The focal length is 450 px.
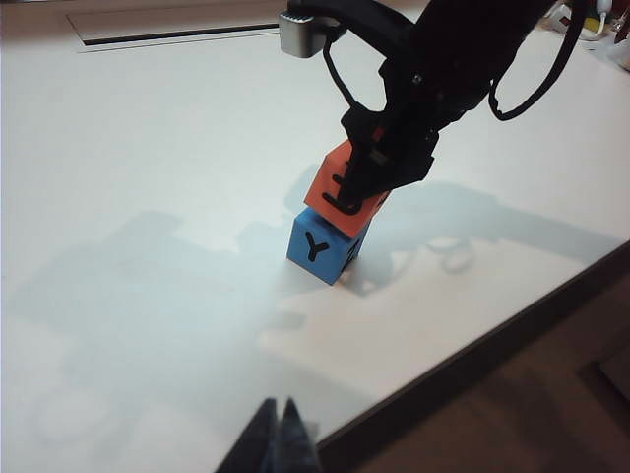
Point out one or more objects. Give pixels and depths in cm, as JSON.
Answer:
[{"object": "orange block", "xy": [341, 192], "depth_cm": 32.2}, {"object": "blue block", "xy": [321, 248], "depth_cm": 36.6}]

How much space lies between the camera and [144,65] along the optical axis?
0.561 metres

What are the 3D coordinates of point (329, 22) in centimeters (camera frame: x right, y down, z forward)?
(0.4, -13.6, 28.4)

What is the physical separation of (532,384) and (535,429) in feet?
0.386

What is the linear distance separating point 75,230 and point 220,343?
0.528 feet

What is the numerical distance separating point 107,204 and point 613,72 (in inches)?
37.37

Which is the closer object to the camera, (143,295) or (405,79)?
(405,79)

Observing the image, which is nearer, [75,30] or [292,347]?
[292,347]

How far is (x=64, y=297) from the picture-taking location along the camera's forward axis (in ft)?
1.092

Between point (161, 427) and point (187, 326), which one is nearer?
point (161, 427)

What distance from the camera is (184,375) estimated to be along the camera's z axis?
0.311 meters

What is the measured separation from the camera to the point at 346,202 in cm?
32.6

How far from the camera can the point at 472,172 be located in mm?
549

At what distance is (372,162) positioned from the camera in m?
0.291

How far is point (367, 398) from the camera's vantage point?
326 mm

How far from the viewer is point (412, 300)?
0.396m

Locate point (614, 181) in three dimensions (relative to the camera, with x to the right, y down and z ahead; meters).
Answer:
(0.389, -0.075, 0.600)

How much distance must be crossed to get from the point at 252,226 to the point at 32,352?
195 mm
